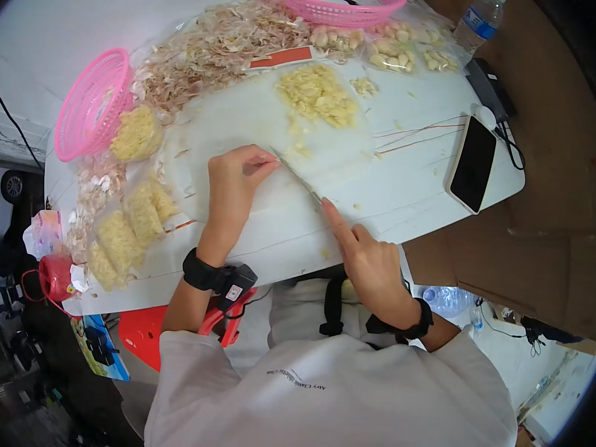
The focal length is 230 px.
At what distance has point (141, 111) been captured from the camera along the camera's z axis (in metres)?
0.271

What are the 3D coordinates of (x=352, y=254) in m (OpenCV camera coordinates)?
(0.059, 0.033, 0.242)

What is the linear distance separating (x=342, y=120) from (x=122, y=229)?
376 mm

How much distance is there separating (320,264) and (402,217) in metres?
0.138

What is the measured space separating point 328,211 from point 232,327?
81.6cm

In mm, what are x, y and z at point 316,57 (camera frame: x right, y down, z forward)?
(37, -275, 308)

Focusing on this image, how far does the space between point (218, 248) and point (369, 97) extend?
312mm

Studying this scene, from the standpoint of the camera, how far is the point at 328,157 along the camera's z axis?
1.011ft

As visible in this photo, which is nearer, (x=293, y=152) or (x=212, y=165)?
(x=212, y=165)

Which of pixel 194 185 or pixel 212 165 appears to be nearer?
pixel 212 165

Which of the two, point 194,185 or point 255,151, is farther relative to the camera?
point 194,185

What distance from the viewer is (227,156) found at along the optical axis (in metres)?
0.237

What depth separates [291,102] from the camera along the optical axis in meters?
0.307

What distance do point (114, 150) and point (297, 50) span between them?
346 mm

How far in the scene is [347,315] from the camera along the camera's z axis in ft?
1.175

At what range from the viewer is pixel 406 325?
252 millimetres

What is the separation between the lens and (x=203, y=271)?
0.264 m

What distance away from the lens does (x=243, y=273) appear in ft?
0.921

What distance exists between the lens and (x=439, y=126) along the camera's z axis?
30.1 centimetres

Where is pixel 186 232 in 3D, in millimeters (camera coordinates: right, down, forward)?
(-170, 14, 322)

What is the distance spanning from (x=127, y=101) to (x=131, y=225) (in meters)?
0.238

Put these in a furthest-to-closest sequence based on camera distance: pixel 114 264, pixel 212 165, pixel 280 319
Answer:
pixel 280 319
pixel 114 264
pixel 212 165

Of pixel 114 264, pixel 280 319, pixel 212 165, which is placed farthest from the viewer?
pixel 280 319
